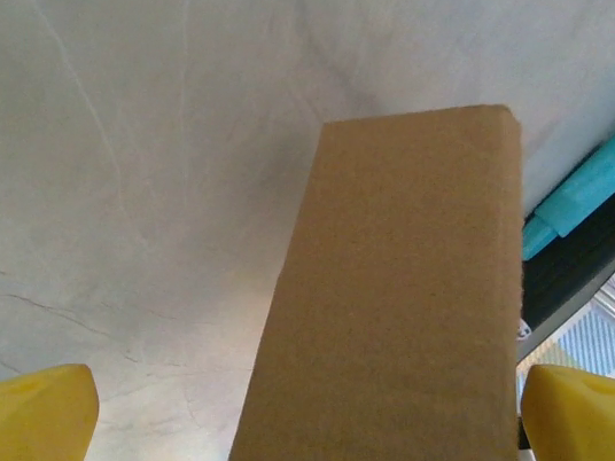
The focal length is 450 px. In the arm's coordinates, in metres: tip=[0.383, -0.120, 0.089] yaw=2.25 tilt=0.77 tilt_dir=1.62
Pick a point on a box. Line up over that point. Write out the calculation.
Box: pixel (404, 309)
Where the gripper would land: (160, 200)
Offset right in the picture ≈ 0.019 m
Offset up in the picture ≈ 0.018 m, after correcting for the viewing angle (in raw pixels, the point is below the landing spot)
Picture right, in the arm's axes = (cos(yaw), sin(yaw)) = (cos(2.25), sin(2.25)) = (-0.628, 0.778)
Picture up, in the arm's axes = (-sin(yaw), cos(yaw)) = (-0.778, -0.628)
Move = offset right · picture right + offset up · picture up = 0.019 · (-0.628, 0.778) + 0.018 · (-0.778, -0.628) = (-0.026, 0.003) m
New position = tip + move = (0.383, -0.120) + (-0.026, 0.003) = (0.357, -0.117) m
Distance to move = √((-0.026)² + 0.003²) = 0.026 m
Already lined up (within 0.02 m)? 0.026 ≥ 0.02, so no
